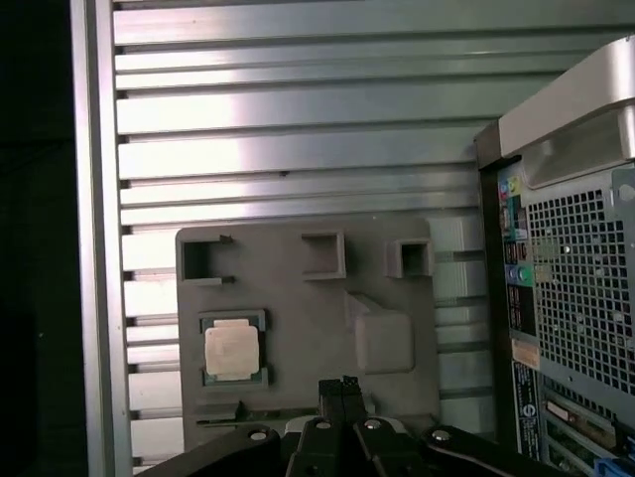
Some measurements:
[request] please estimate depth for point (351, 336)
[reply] 33.5 cm
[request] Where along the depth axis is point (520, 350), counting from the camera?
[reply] 31.2 cm
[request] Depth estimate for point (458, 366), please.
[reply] 34.2 cm
